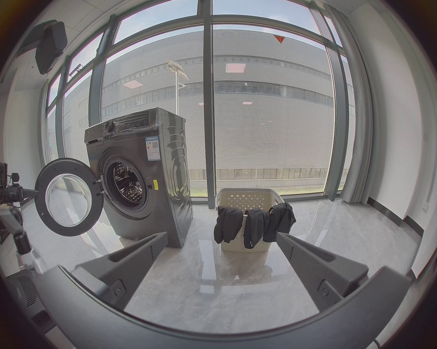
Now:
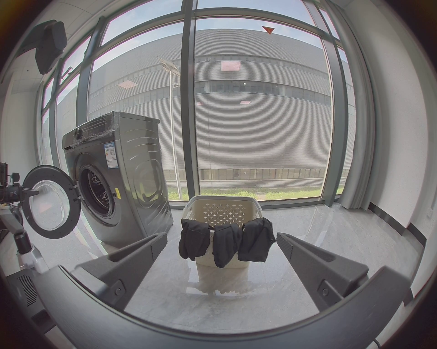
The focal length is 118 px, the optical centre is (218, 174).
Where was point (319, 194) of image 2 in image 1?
[323, 190]
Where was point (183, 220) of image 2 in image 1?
[219, 207]
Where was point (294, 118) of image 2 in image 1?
[301, 121]
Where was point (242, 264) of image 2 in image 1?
[264, 247]
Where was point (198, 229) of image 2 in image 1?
[235, 213]
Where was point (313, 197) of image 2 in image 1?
[317, 193]
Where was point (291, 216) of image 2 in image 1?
[299, 209]
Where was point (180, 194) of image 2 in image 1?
[197, 190]
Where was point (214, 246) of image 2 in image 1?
[247, 228]
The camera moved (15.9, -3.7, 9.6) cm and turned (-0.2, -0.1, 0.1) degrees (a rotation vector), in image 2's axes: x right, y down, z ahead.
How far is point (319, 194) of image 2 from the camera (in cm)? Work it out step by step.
Match in image 1: (323, 190)
Lens distortion: too large to triangulate
Depth ≈ 114.3 cm
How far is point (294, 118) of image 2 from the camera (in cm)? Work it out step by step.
Match in image 1: (301, 121)
Lens distortion: too large to triangulate
Depth ≈ 91.1 cm
